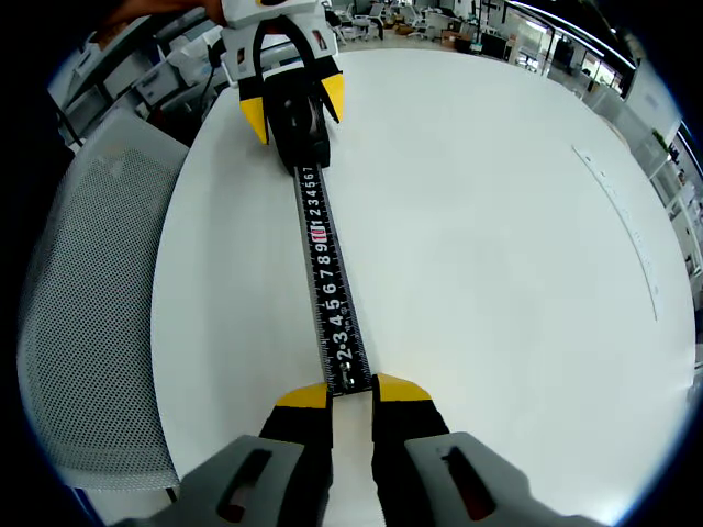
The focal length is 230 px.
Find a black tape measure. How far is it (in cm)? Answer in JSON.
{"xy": [345, 365], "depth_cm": 11.4}
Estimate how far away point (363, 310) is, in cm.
14.4
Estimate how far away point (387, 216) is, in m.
0.168
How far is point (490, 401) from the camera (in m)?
0.113
